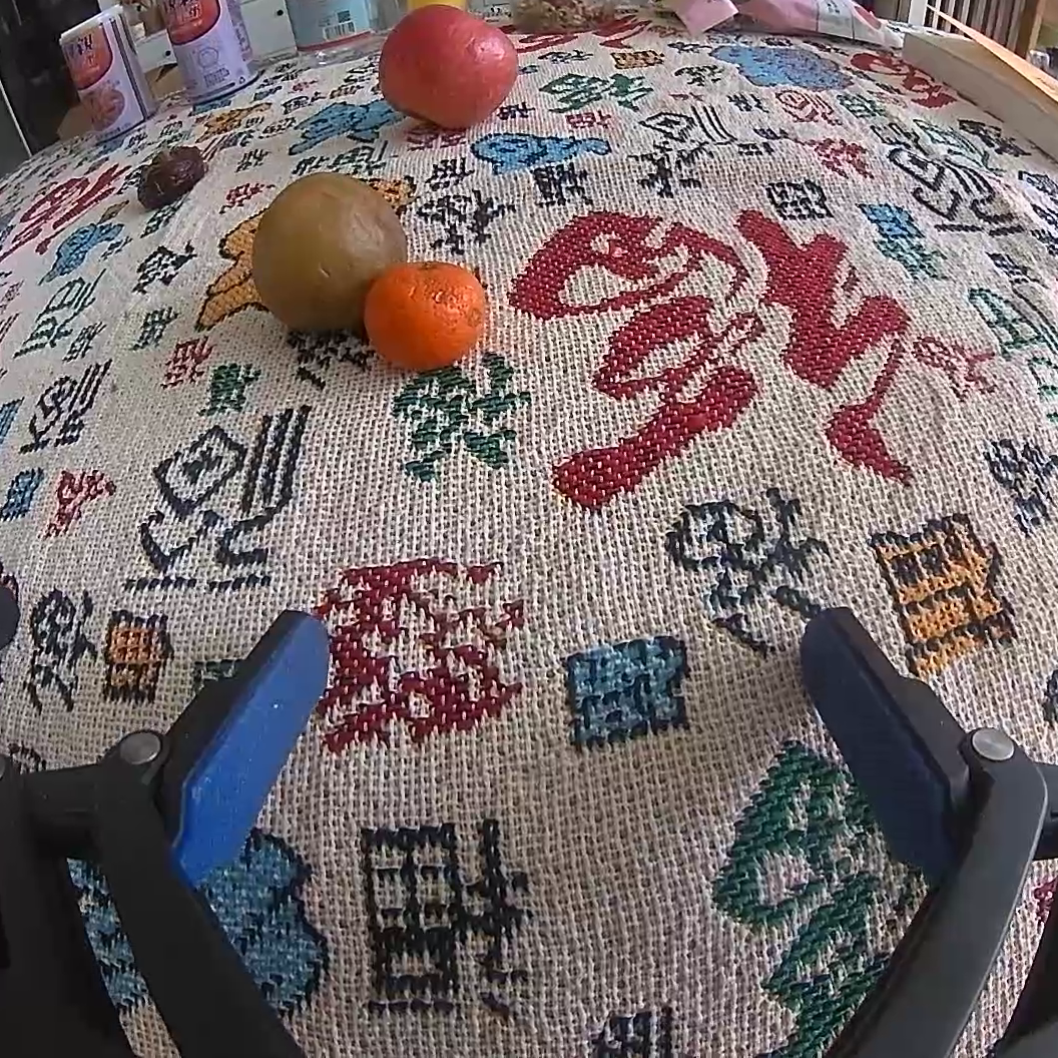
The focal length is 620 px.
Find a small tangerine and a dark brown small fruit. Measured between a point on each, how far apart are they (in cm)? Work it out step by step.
Small tangerine: pixel (423, 313), depth ≈ 15.1 cm
Dark brown small fruit: pixel (170, 177), depth ≈ 25.6 cm
Difference across the image ≈ 20.3 cm
Depth difference = 25.6 - 15.1 = 10.5 cm
Total distance = √(difference across the image² + depth difference²) = √(20.3² + 10.5²) = 22.9 cm
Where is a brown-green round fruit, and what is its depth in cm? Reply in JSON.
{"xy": [329, 250], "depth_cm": 15.4}
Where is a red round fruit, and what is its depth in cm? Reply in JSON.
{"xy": [448, 66], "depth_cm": 23.1}
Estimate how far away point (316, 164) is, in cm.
26.3
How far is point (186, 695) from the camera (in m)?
0.11
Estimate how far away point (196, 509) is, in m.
0.14
